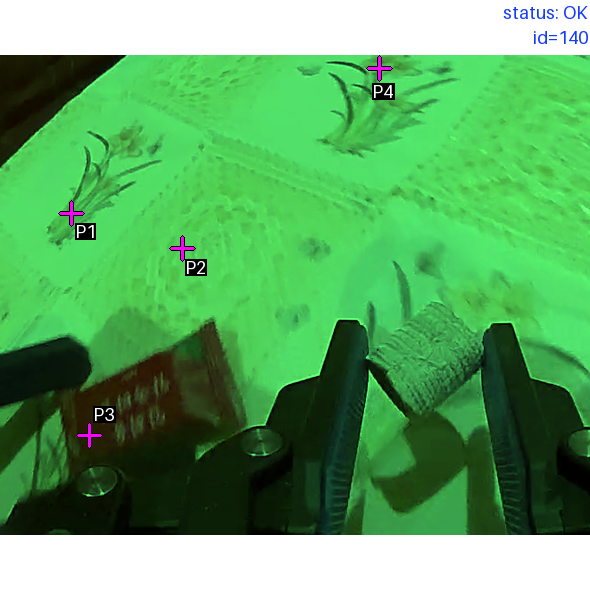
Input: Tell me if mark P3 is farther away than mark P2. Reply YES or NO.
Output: NO
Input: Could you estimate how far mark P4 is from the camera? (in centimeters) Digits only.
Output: 25
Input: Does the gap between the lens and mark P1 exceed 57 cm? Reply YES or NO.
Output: NO
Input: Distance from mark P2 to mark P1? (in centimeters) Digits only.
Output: 8
